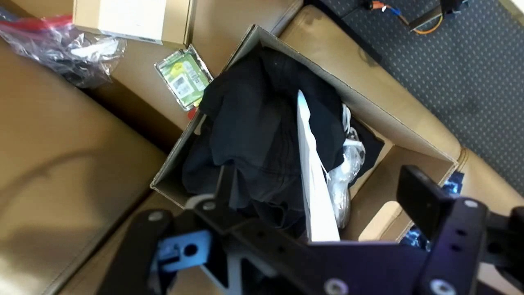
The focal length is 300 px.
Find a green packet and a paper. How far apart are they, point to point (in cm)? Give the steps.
Green packet: pixel (184, 78), depth ≈ 67.6 cm
Paper: pixel (317, 196), depth ≈ 36.8 cm
Offset in the image plane ≈ 32.7 cm
Depth offset = 67.6 - 36.8 = 30.8 cm
Straight-line distance = √(offset in the image plane² + depth offset²) = √(32.7² + 30.8²) = 44.9 cm
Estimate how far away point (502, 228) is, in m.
0.111
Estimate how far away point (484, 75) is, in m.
1.241
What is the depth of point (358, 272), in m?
0.084
